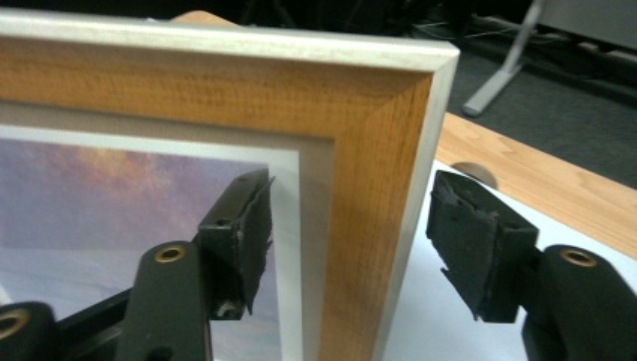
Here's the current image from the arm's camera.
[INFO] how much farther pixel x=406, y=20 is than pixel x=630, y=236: 138.3cm
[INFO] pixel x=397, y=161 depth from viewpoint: 7.8cm
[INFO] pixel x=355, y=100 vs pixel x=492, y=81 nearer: Pixel x=355, y=100
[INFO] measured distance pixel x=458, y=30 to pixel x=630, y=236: 161.5cm
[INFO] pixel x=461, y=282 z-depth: 8.1cm
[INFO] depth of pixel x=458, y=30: 161.8cm
